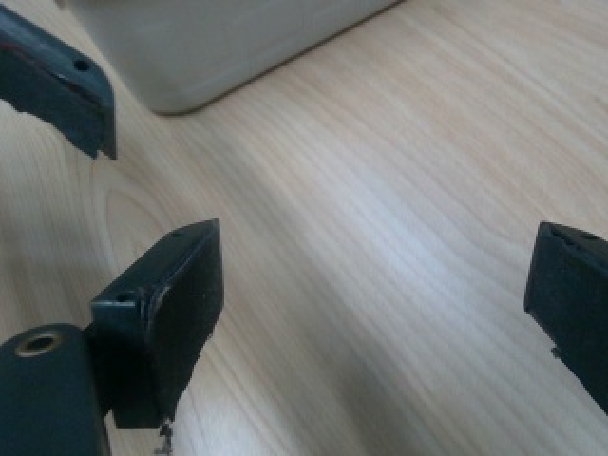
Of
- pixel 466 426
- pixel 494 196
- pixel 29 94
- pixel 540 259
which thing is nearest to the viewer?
pixel 540 259

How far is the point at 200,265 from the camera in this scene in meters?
0.08

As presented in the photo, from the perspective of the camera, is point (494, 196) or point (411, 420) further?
point (494, 196)

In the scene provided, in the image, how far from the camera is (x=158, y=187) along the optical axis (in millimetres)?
209

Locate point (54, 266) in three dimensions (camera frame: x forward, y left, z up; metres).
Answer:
(0.193, 0.112, -0.017)

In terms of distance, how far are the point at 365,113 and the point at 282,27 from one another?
2.62 inches

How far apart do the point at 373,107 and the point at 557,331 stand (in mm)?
162

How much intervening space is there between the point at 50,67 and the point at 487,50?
220mm

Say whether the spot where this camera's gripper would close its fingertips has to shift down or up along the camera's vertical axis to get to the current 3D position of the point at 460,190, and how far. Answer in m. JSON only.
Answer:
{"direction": "up", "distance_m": 0.023}

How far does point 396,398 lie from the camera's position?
0.462 feet

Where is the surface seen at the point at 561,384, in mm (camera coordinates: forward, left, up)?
(134, -88, -54)

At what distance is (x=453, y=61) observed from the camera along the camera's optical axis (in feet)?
0.75

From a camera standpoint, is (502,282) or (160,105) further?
(160,105)

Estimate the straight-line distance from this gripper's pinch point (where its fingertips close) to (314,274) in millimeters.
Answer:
62

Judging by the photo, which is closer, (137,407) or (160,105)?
(137,407)

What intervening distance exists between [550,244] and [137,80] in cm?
20.4

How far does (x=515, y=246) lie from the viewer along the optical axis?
163 millimetres

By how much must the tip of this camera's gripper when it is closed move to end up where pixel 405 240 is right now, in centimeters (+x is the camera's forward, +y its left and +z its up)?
(6.1, -2.6, 0.1)

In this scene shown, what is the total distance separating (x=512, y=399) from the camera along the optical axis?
0.13m

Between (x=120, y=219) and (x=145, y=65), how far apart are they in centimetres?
7.5

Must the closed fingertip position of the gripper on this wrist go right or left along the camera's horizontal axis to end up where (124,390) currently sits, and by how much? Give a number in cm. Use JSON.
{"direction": "left", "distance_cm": 4.3}

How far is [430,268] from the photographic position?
16.4 cm

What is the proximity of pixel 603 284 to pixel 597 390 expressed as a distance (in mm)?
19

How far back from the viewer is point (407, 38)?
9.61 inches

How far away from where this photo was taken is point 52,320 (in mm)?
179

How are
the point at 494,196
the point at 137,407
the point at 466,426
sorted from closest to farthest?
the point at 137,407, the point at 466,426, the point at 494,196

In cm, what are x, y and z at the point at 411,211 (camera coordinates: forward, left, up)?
(18.0, -4.8, 0.7)
